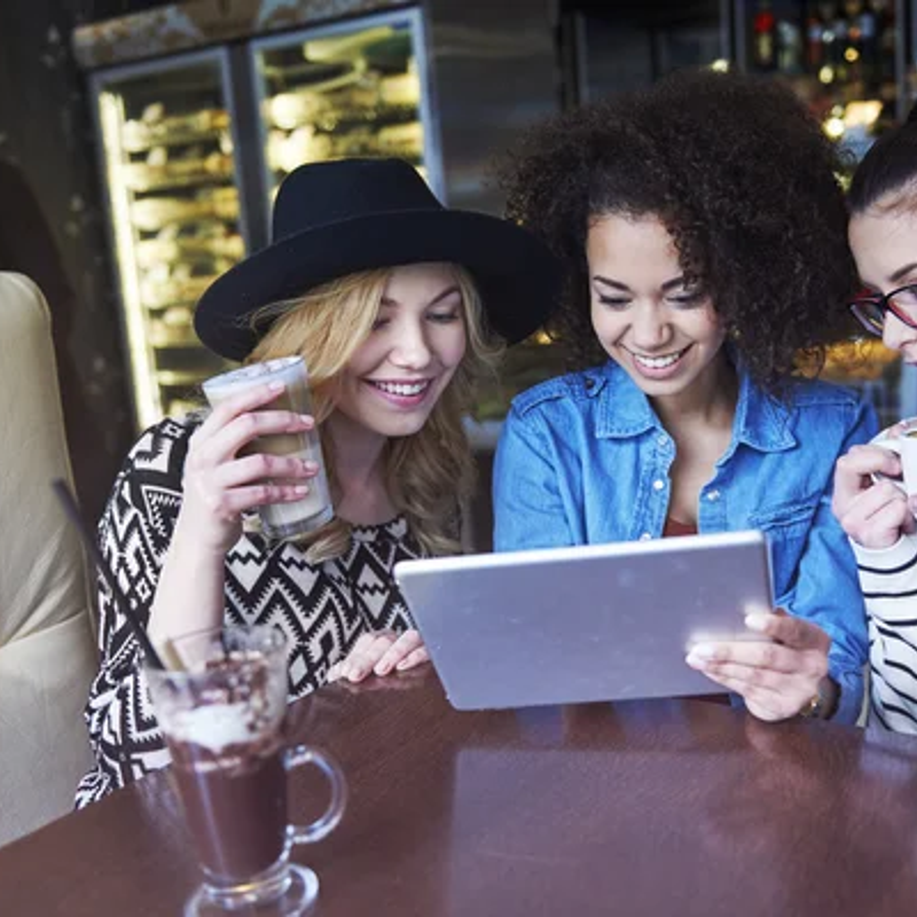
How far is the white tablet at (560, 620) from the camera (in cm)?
109.2
